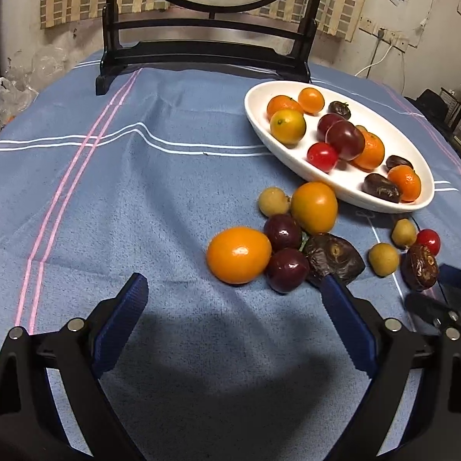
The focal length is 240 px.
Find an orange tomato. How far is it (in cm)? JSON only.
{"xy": [239, 252], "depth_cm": 12.8}
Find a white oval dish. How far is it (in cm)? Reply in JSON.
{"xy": [405, 148], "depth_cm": 27.3}
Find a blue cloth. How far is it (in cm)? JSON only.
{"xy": [224, 373], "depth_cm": 10.8}
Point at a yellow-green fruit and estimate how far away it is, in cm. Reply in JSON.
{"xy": [383, 258], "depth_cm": 15.5}
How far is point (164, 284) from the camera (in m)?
0.133
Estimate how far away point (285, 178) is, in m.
0.213
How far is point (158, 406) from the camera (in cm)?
8.9
